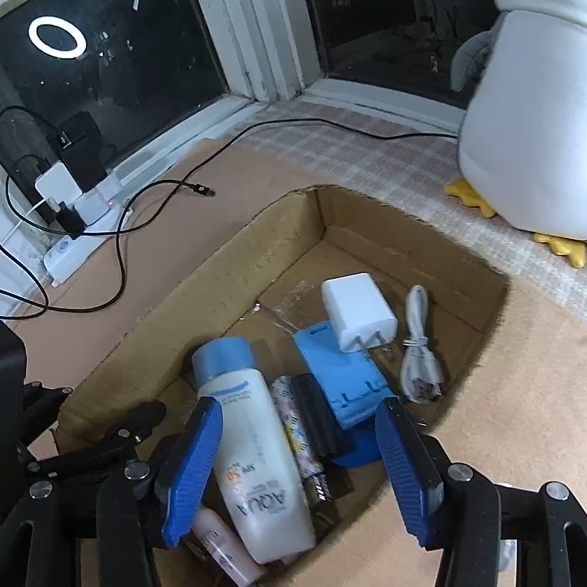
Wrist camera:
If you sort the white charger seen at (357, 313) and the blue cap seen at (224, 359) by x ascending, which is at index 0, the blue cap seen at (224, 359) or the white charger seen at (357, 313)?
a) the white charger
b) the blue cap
b
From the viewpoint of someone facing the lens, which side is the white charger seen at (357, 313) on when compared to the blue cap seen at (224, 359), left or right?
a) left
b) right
a
